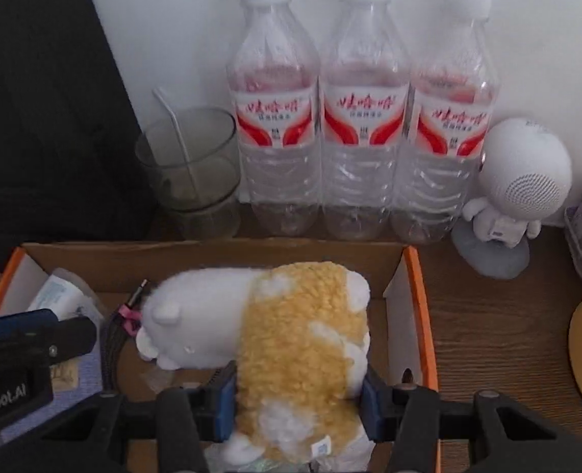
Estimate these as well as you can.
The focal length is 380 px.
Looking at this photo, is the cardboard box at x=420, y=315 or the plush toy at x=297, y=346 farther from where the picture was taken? cardboard box
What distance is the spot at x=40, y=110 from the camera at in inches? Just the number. 8.0
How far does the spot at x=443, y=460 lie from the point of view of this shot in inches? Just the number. 8.4
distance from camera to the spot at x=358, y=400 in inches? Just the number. 4.5
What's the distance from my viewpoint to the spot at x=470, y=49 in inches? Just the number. 8.3
